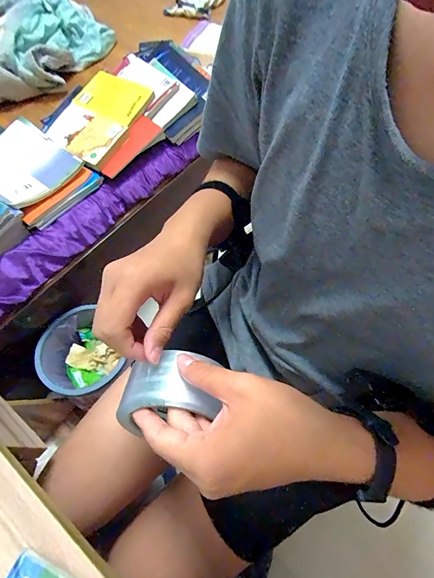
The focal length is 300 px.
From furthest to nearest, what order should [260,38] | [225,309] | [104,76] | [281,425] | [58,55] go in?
[58,55], [104,76], [225,309], [260,38], [281,425]

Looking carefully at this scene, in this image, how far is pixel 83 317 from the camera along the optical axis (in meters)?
0.882

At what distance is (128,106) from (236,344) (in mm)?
798

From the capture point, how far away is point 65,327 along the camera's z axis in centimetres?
84.6

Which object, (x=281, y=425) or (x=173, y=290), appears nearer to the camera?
(x=281, y=425)

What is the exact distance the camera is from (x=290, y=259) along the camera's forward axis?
299 mm

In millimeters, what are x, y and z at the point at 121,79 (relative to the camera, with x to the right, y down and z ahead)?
(-289, -637, 900)

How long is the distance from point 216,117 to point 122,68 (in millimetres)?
795

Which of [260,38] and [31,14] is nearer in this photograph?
[260,38]

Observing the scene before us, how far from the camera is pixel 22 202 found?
0.722 metres

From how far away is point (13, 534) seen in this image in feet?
0.763

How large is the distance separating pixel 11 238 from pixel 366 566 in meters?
1.266

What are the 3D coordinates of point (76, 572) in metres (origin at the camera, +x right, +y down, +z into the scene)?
(-0.103, 0.208, 0.218)

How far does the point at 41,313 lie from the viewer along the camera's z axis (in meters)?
0.788

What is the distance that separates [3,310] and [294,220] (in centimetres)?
69.4

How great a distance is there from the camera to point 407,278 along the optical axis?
21.6 centimetres

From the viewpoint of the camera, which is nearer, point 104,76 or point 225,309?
point 225,309

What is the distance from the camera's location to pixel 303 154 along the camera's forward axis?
0.240m

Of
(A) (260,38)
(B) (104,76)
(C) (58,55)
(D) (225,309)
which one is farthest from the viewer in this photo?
(C) (58,55)

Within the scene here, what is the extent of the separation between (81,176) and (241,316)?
63.9cm

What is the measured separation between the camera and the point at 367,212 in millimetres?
219

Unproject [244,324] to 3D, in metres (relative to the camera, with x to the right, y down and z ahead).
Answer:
(0.039, 0.051, 0.427)

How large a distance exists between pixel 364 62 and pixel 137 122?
0.826 m
